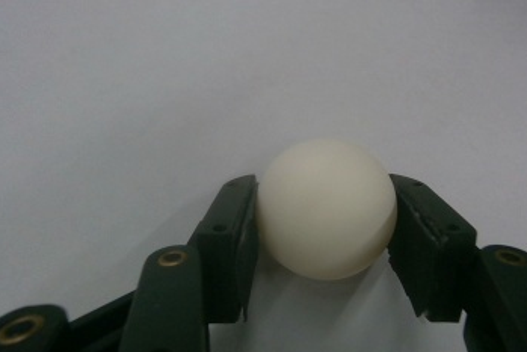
- For a two-finger grasp, how wide is the white ball in m? Reply in plain English.
- About 0.036 m.
